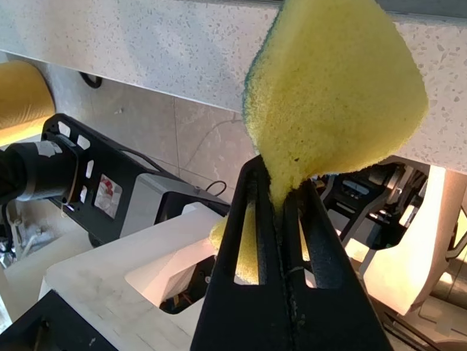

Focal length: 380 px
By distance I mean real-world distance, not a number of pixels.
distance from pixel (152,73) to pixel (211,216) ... 181 mm
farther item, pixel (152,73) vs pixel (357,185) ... pixel (357,185)
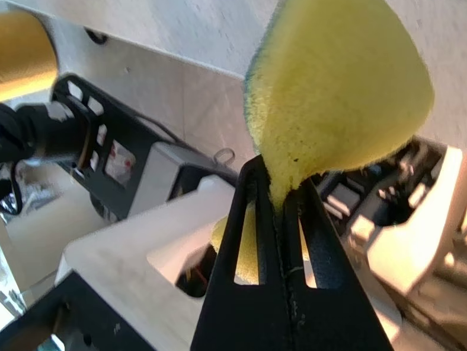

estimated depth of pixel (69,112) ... 557 mm
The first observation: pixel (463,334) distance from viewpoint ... 1107 mm
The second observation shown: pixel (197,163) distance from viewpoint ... 503 mm
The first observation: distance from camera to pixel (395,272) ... 1066 mm
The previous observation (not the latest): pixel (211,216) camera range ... 477 mm
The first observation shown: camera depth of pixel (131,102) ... 1865 mm
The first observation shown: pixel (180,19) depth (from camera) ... 374 mm
